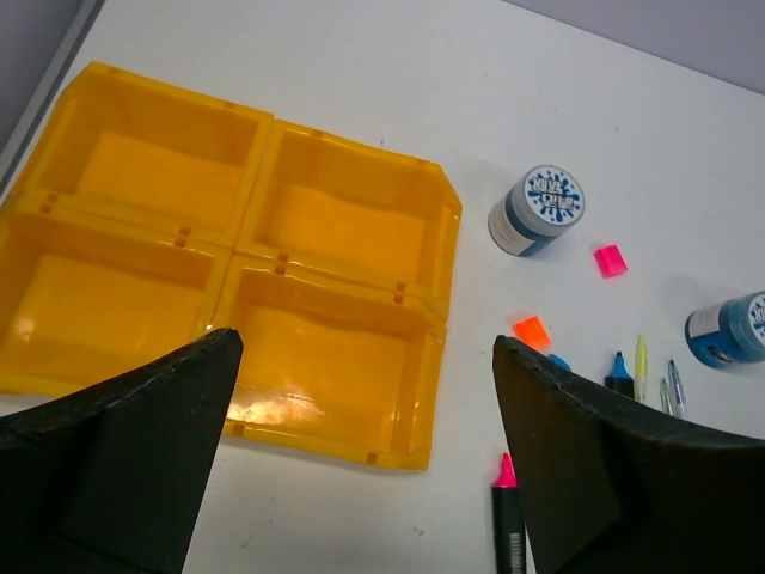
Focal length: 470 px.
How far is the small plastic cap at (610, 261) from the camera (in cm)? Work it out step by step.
True span ≈ 3.2 cm
Edges: (605, 246), (616, 275)
Span in the image = √((616 - 605)² + (275 - 246)²) = 31 px
Distance = focal length · true span / span in the image = 470 · 3.2 / 31 = 48.5 cm
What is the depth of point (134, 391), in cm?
9.3
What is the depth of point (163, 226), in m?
0.323
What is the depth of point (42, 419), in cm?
7.8
